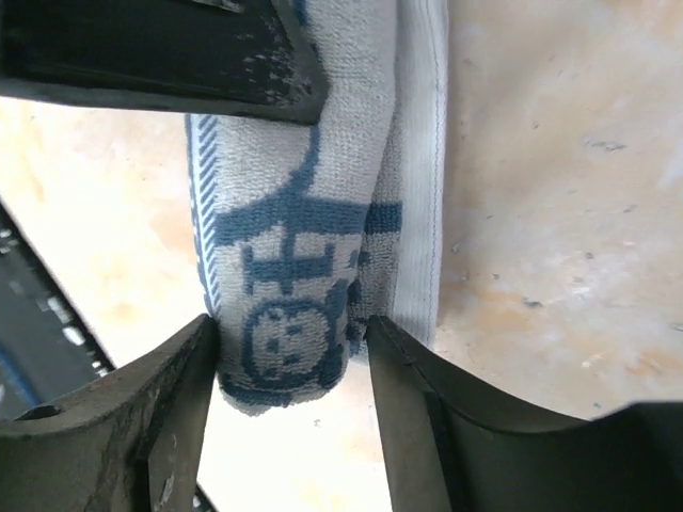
(1) Say which is more distant from the camera: the spot at (x=459, y=114) or the printed roll at pixel (x=298, y=268).
Solution: I think the spot at (x=459, y=114).
(2) Between the spot at (x=342, y=432) and the printed roll at pixel (x=298, y=268), what's the distance?
Solution: roughly 10.2 cm
(3) distance from the spot at (x=442, y=162) to the spot at (x=316, y=74)?
Solution: Somewhere around 4.8 cm.
(4) Which is further off, the spot at (x=400, y=364) or the spot at (x=668, y=213)?
Solution: The spot at (x=668, y=213) is more distant.
(5) Quick one: depth of the spot at (x=27, y=123)?
Solution: About 20.5 cm from the camera.
